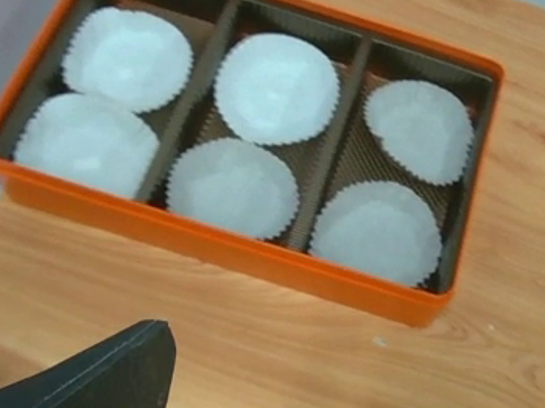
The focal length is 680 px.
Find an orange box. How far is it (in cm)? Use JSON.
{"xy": [223, 8], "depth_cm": 51.4}
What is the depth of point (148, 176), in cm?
44.2
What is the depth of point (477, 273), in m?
0.499
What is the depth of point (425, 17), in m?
0.581
